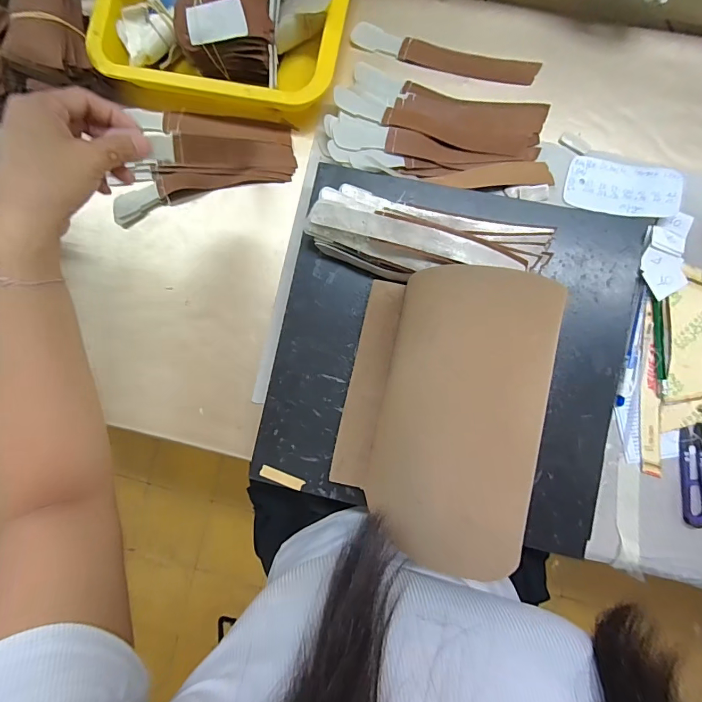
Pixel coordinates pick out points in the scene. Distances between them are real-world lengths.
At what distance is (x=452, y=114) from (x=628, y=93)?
18.0 cm

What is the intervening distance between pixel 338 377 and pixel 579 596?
1.108m

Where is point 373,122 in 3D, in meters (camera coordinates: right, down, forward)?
(0.022, -0.227, 0.392)

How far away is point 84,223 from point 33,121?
0.200 meters

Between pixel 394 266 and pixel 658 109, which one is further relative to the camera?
pixel 658 109

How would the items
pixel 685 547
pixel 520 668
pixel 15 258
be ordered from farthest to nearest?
1. pixel 685 547
2. pixel 15 258
3. pixel 520 668

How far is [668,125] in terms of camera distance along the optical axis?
0.404 meters

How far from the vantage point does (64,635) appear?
0.199m

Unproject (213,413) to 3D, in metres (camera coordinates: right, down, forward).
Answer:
(-0.147, 0.066, 0.424)

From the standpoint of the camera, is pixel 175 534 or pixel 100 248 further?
pixel 175 534

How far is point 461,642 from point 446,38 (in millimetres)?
524

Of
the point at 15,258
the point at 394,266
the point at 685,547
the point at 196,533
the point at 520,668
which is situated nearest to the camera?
the point at 520,668

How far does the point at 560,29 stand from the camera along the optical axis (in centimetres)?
40.4

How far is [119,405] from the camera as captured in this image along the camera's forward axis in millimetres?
419

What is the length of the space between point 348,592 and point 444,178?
36.8 centimetres

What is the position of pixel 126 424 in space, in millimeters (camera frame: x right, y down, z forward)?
(-234, 77, 417)

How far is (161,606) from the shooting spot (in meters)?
1.136

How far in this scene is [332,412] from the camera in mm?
370

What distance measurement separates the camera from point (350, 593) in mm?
207

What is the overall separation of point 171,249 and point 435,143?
11.76 inches

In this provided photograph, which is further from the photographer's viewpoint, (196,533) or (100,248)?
(196,533)

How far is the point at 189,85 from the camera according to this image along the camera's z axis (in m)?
0.399

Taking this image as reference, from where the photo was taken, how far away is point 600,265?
356 millimetres
